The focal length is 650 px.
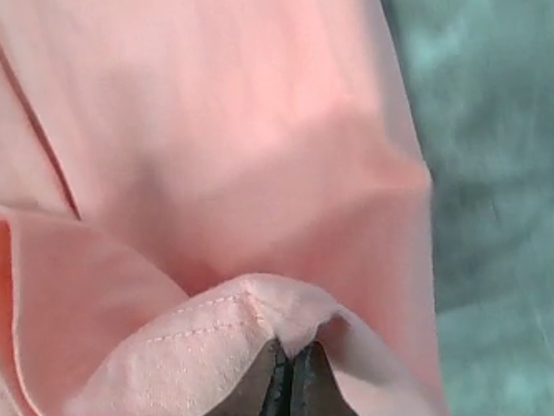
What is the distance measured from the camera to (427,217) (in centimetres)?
19.1

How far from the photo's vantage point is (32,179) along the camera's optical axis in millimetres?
223

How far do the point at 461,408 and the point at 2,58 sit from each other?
0.631ft

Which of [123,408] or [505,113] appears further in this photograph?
[505,113]

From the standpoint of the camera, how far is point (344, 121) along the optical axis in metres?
0.190

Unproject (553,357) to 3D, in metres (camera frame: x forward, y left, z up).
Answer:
(0.208, -0.092, -0.049)

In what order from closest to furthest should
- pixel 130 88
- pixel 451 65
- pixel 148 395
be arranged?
pixel 148 395, pixel 451 65, pixel 130 88

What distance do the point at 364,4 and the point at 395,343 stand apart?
0.094m

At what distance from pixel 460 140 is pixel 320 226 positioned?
4.8 centimetres

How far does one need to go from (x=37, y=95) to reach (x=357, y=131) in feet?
0.332

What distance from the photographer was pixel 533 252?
0.646ft

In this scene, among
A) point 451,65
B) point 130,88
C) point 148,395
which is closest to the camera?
point 148,395

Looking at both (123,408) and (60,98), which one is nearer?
(123,408)

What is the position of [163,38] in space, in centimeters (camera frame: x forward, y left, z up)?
(19.6, 3.2, 4.8)

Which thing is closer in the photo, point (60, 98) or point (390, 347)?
point (390, 347)

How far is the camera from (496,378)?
21.6 cm

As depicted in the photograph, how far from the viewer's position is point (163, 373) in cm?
15.9

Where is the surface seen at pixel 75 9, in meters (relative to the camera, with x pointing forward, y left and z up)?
(0.200, 0.058, 0.057)

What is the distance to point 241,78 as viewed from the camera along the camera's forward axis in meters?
0.195

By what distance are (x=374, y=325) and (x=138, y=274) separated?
0.240 ft

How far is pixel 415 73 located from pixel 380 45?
0.014 metres

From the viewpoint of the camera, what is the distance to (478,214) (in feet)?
0.646

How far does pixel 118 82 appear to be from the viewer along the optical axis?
20.4 cm
